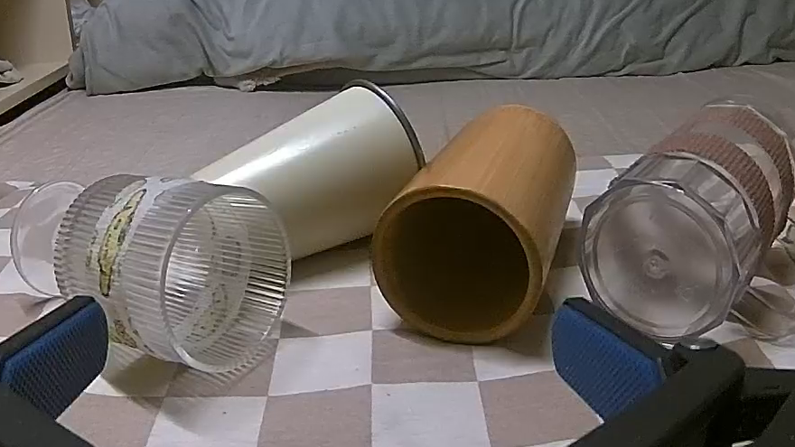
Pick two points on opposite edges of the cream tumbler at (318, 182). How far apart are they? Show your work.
Actual span ~ 7.0 cm
Edge pixels: (285, 122), (352, 241)
Span in pixels = sqrt((352 - 285)**2 + (241 - 122)**2) = 137 px
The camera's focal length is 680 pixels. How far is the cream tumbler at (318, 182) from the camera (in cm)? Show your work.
Depth = focal length * actual span / span in pixels = 680 * 7.0 / 137 = 34.7 cm
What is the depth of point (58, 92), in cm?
103.5
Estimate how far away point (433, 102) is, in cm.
89.9
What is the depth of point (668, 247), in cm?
23.8
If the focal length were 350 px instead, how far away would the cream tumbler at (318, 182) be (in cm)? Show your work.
Depth = focal length * actual span / span in pixels = 350 * 7.0 / 137 = 17.9 cm
